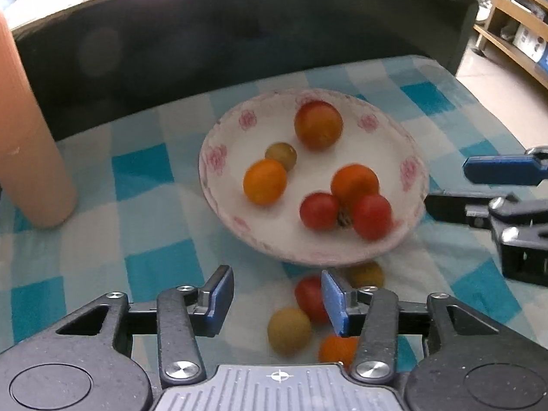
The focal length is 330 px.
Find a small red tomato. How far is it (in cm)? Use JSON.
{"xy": [319, 206], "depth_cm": 22.4}
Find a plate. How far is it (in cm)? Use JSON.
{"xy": [372, 140], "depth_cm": 28.7}
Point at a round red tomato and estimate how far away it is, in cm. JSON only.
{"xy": [307, 292], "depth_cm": 19.6}
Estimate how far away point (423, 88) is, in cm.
36.4
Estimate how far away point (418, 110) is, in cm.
33.9
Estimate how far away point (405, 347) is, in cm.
19.3
